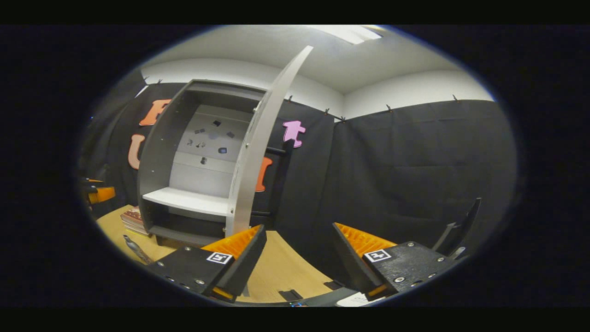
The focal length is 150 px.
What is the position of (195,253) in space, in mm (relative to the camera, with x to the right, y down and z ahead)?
(-65, 62, 63)

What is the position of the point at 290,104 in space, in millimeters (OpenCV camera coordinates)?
(-52, -672, 1216)

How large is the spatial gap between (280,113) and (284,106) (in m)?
0.090

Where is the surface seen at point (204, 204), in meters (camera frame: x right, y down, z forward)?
(-0.383, 0.162, 0.512)

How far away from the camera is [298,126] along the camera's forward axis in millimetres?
1197

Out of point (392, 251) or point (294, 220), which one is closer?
point (392, 251)

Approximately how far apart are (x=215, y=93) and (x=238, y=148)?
0.382 meters

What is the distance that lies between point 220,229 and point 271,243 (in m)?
0.327

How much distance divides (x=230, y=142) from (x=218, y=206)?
1.379 feet

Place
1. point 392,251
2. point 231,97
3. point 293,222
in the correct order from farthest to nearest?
point 293,222 > point 231,97 > point 392,251

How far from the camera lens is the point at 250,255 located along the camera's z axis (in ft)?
0.300

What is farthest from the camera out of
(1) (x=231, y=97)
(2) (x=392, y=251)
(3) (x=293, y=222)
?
(3) (x=293, y=222)

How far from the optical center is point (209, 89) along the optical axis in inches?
19.25

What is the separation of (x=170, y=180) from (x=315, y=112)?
1.313 metres

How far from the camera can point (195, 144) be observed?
663 millimetres

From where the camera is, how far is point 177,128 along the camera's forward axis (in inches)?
20.21

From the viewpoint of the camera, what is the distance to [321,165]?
1.227 meters

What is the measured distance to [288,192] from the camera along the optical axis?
1.112m

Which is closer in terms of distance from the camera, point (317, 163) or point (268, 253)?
point (268, 253)

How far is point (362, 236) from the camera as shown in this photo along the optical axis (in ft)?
0.332

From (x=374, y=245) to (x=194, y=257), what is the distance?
0.124m

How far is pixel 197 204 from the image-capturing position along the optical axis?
18.61 inches
